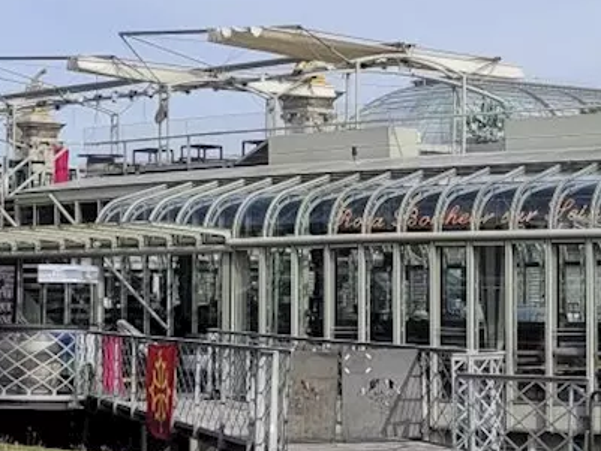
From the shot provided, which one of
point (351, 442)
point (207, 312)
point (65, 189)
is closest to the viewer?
point (351, 442)

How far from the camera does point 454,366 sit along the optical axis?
56.4ft

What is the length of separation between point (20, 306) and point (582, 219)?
40.1 ft

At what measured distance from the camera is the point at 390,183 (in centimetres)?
2684

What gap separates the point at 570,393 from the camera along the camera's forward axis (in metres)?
17.9

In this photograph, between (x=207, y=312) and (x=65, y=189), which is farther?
(x=65, y=189)

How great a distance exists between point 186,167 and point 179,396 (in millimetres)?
17341

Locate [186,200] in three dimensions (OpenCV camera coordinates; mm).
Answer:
(-2098, -470, 29884)

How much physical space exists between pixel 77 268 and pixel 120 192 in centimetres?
847

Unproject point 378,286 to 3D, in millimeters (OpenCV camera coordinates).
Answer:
(1199, 946, 25334)

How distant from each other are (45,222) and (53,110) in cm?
847

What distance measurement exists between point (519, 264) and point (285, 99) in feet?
57.1

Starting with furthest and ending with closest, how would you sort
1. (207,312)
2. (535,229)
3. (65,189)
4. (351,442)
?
(65,189)
(207,312)
(535,229)
(351,442)

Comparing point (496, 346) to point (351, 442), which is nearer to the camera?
point (351, 442)

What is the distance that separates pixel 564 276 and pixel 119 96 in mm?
21326

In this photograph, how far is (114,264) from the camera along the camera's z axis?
29.0 metres

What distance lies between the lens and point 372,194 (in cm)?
2613

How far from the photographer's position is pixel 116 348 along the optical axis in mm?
23601

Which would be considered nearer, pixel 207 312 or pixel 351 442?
pixel 351 442

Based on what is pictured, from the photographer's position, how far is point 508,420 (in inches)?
693

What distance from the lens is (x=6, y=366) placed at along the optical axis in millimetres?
24858

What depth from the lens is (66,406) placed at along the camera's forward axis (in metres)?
24.4

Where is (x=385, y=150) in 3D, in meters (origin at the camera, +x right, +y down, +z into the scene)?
(1.57, -1.39, 30.13)
